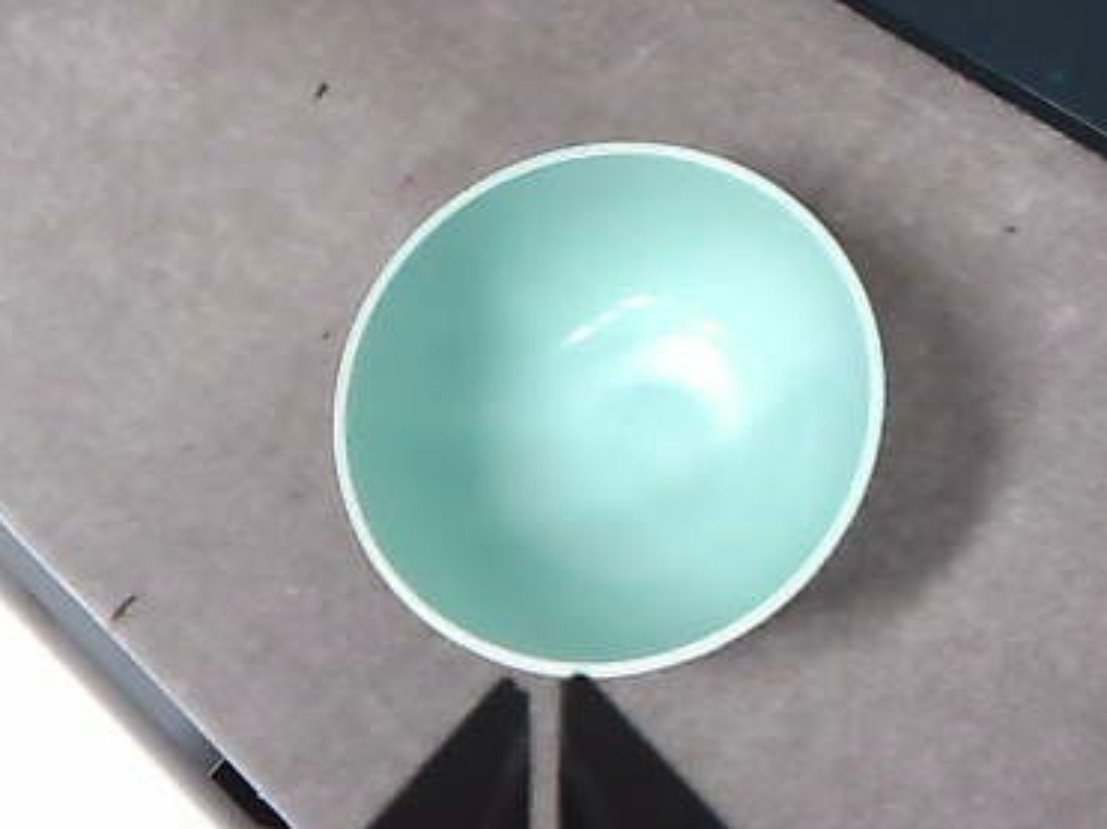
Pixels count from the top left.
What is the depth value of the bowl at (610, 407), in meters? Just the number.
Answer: 0.344
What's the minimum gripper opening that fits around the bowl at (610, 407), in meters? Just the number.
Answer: 0.125
